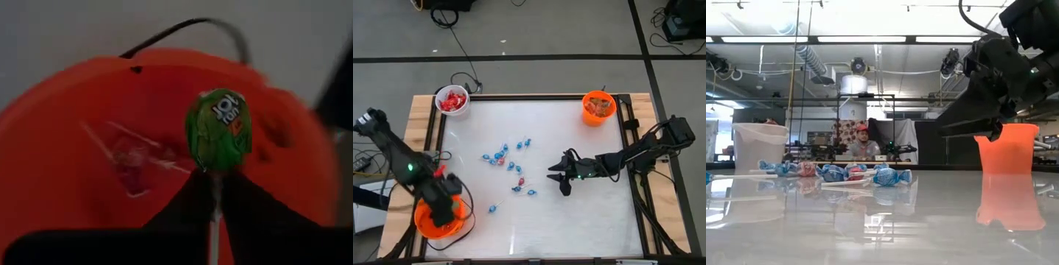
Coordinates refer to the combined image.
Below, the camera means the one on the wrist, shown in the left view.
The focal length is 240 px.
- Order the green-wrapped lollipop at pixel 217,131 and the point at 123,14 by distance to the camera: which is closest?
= green-wrapped lollipop at pixel 217,131
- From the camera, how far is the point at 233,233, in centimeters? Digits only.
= 7.5
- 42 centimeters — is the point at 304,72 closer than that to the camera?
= Yes.
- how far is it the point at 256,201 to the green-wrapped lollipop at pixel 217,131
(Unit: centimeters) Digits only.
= 3.2
